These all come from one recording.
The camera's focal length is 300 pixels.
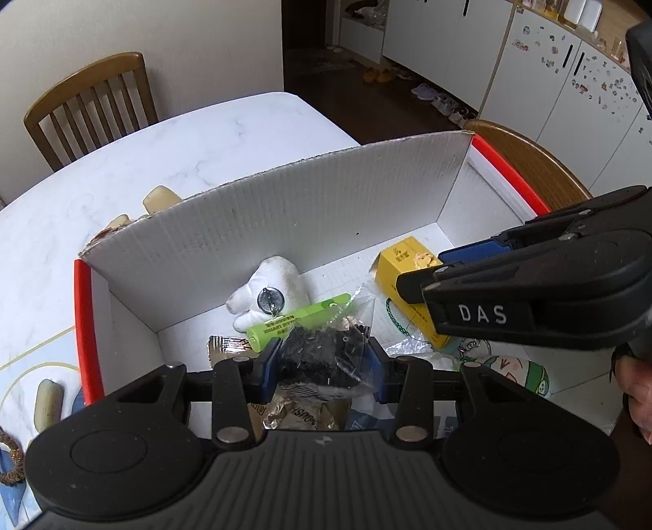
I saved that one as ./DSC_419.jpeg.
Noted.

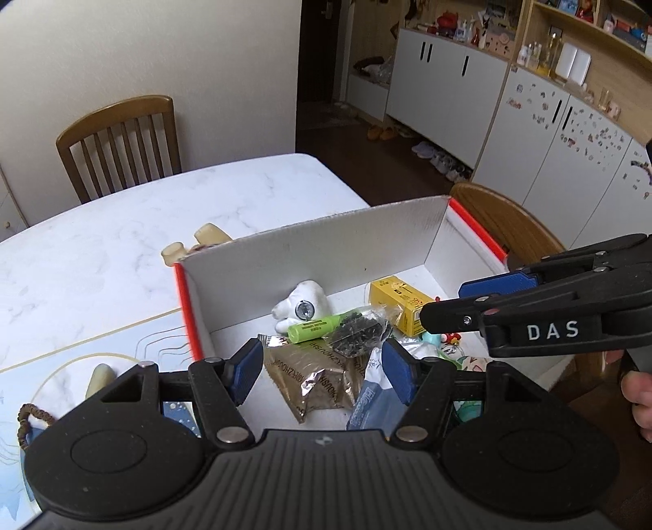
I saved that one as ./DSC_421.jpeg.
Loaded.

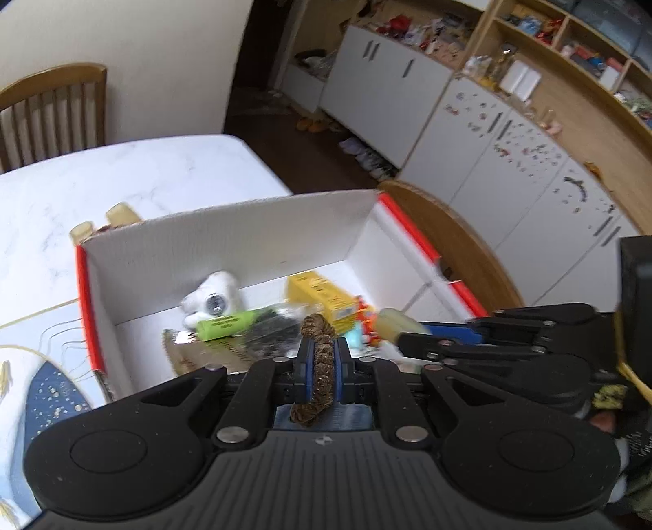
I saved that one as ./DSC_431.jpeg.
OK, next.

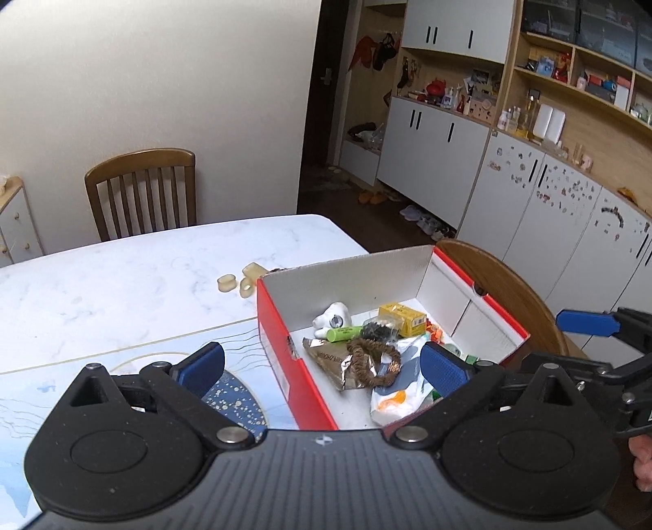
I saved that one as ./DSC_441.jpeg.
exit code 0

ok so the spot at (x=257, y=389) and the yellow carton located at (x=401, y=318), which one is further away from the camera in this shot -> the yellow carton located at (x=401, y=318)
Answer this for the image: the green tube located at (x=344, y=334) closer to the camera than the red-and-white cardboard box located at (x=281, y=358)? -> nope
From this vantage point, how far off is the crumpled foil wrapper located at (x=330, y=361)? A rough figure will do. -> 35 cm
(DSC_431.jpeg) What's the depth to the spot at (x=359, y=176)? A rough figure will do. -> 211 cm
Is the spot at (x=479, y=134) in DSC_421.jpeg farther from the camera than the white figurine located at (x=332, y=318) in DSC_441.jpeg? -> yep
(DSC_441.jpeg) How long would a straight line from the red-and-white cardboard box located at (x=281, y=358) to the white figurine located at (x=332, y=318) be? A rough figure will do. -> 11 cm
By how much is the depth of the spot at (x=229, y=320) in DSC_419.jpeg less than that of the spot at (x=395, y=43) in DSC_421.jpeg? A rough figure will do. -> 178 cm
